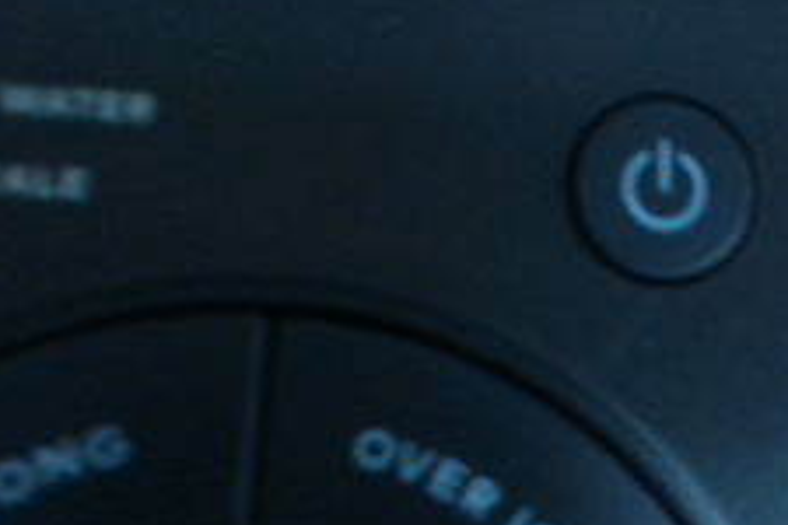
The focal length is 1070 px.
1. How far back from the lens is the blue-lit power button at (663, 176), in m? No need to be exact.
0.07 m
